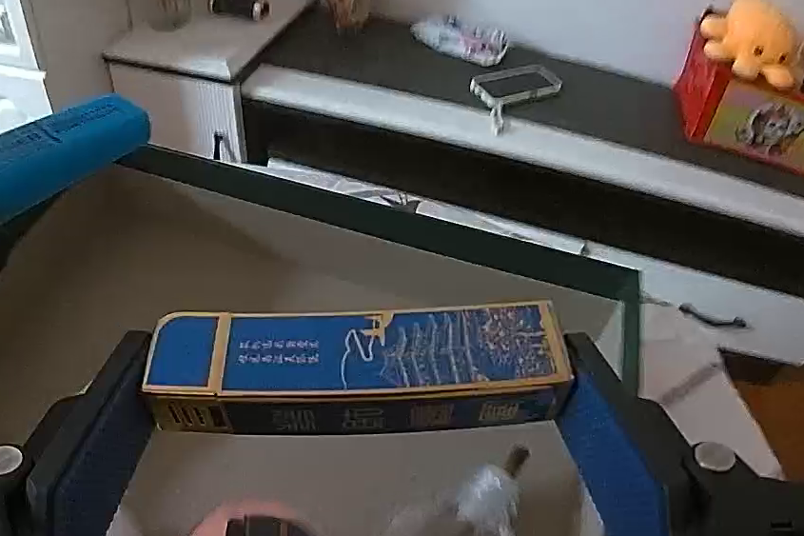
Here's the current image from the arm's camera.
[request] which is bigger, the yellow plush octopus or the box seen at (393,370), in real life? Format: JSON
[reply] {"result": "yellow plush octopus"}
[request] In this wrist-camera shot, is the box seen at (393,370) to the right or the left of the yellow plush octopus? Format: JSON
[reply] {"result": "left"}
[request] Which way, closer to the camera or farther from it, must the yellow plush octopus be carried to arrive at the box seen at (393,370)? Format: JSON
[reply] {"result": "closer"}
